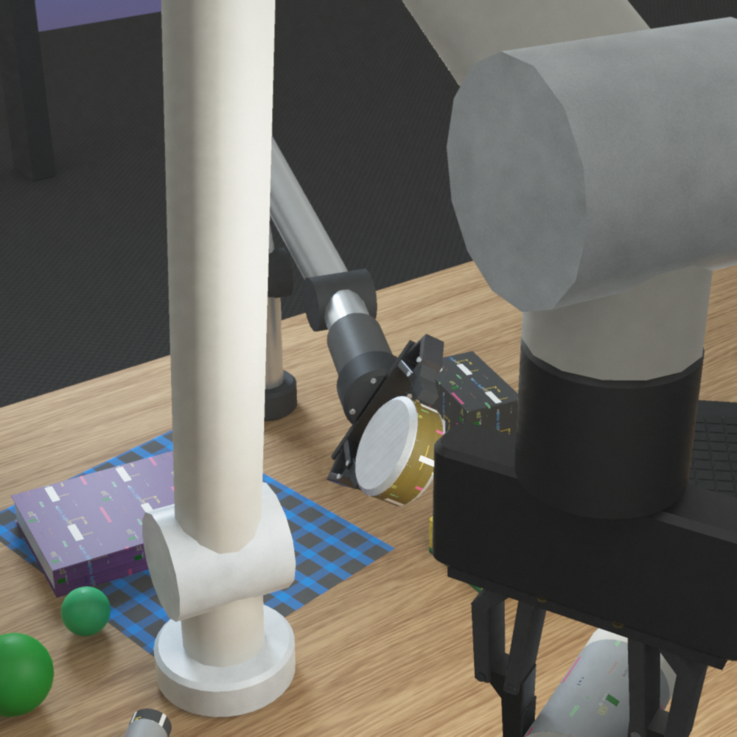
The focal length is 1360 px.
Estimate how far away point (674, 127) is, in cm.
44.1
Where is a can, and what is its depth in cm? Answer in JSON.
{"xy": [399, 451], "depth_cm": 106.7}
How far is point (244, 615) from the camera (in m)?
1.095
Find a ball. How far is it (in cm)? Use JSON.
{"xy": [85, 611], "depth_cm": 117.4}
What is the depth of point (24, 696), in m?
1.080
